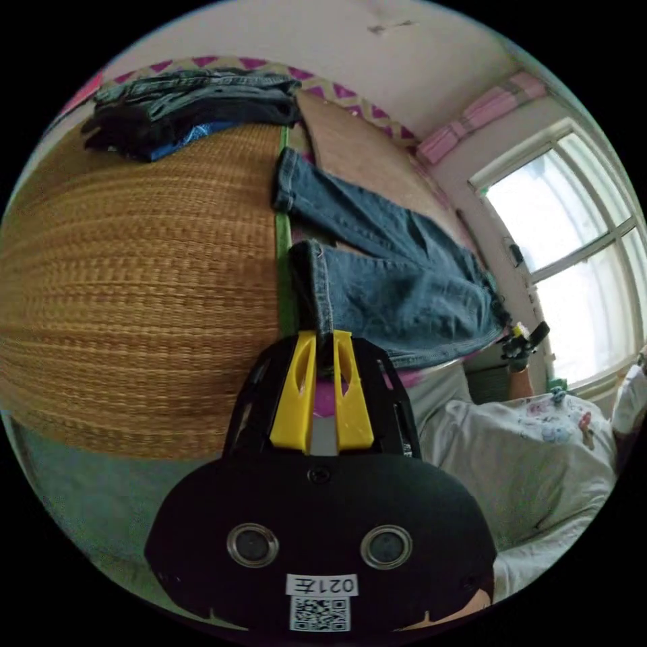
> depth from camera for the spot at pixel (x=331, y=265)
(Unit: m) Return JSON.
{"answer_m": 0.211}
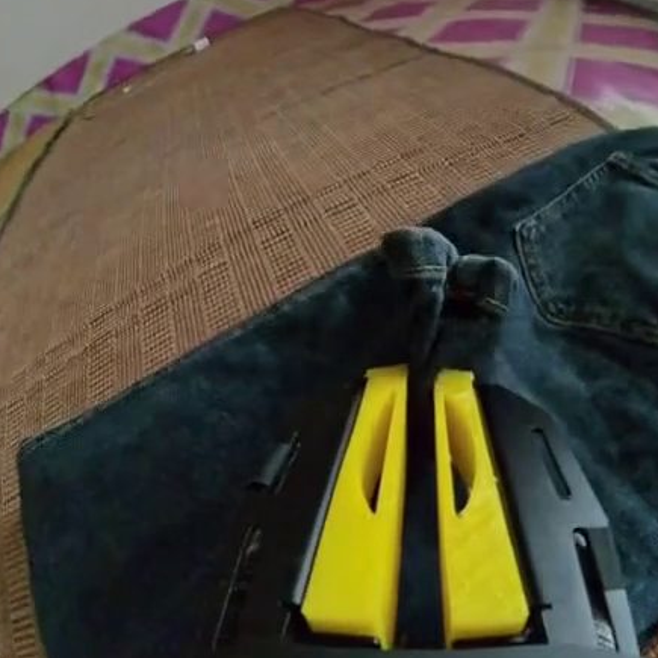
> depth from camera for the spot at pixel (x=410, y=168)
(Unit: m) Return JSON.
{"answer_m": 0.399}
